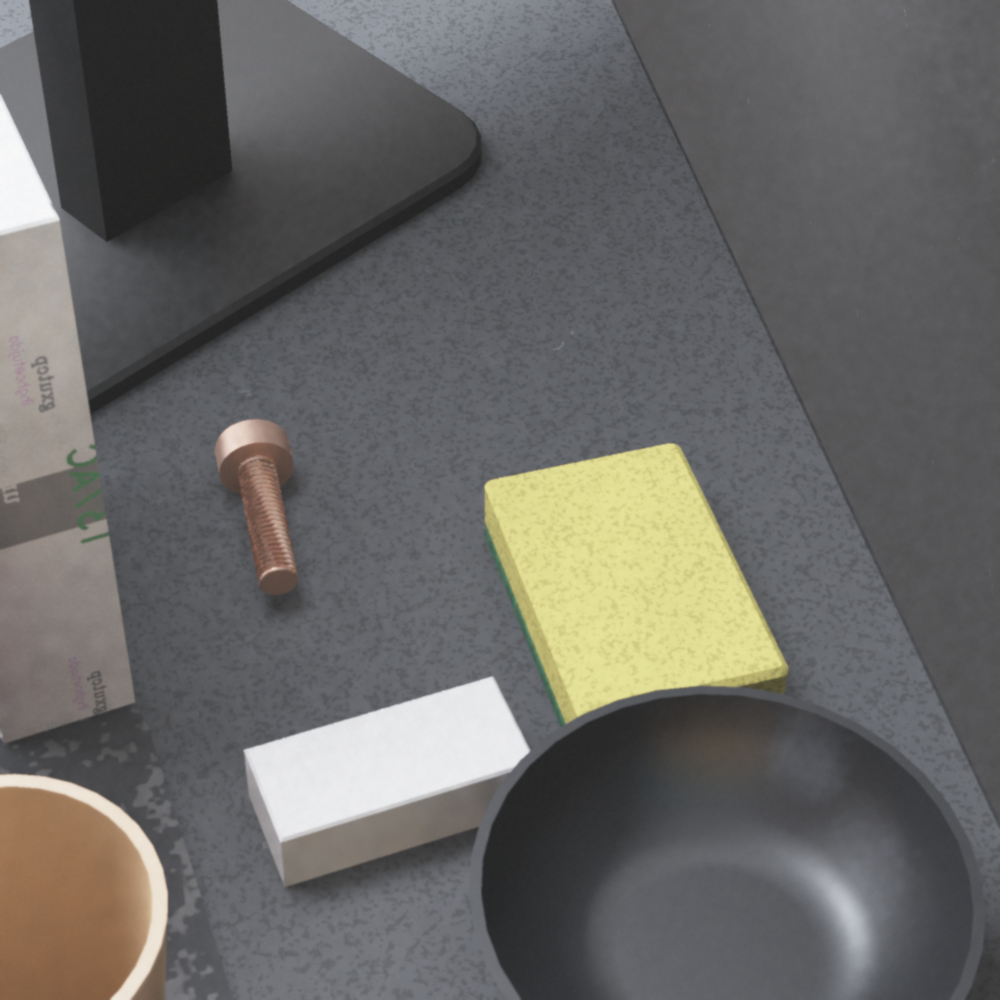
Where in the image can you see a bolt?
(259, 482)

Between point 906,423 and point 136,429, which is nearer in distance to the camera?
point 136,429

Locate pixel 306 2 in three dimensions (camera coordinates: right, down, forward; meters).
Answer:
(-0.074, -0.190, 0.920)

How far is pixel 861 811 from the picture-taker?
637mm

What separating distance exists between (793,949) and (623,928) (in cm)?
4.4

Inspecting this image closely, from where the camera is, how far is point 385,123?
85.2 centimetres

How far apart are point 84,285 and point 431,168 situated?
12.9 centimetres

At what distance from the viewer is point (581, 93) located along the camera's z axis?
882 millimetres

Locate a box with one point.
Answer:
(382, 779)

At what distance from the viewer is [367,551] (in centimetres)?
72.4

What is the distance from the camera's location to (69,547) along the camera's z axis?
626 mm

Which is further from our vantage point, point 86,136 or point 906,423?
point 906,423

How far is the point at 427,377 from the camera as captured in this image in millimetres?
777

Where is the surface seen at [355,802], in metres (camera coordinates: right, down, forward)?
(-0.038, 0.080, 0.633)

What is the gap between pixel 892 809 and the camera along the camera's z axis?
0.631 meters

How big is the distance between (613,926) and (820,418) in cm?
64.3

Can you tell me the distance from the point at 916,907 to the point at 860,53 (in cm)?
56.7

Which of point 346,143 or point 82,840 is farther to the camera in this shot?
point 346,143

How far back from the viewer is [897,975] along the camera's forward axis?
60.9 cm
